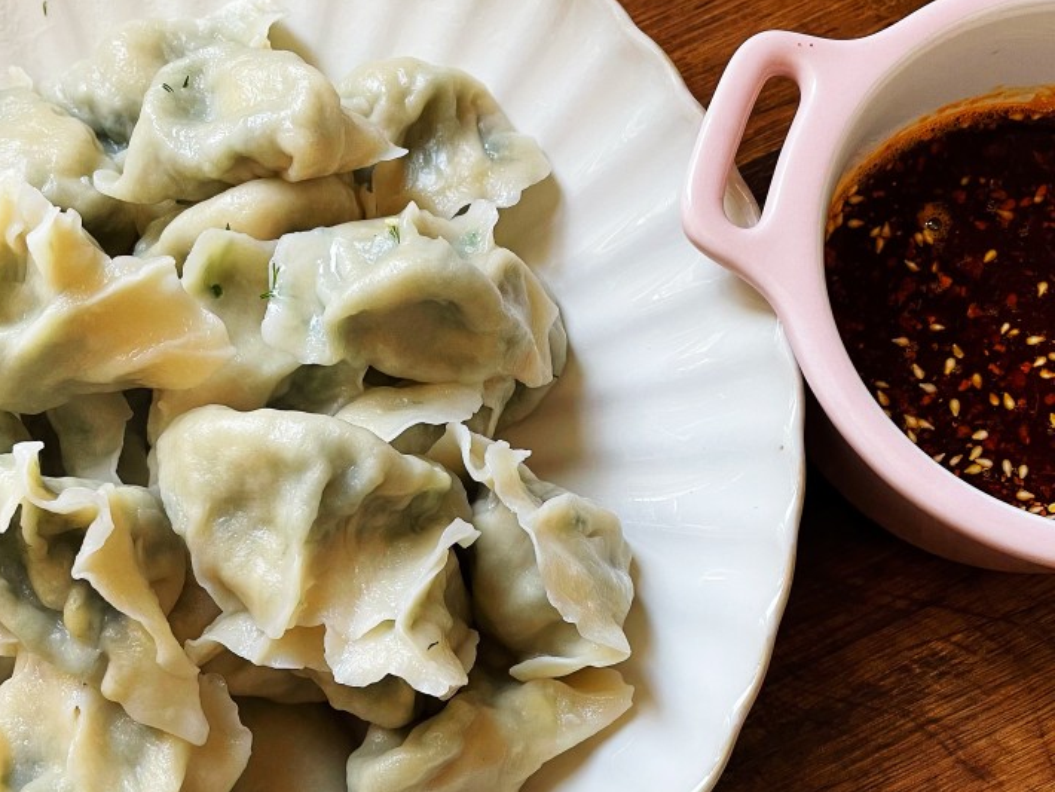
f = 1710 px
i need the depth for the spot at pixel (907, 241)
In centimetres, please. Just the number.
37.5
Compute the norm of the vector from the spot at pixel (791, 223) to the bowl handle seen at (724, 138). In centimetres, please. Just the number.
2.2
Estimate the distance from the camera to the bowl handle. In centimetres, please. Just the number.
34.9
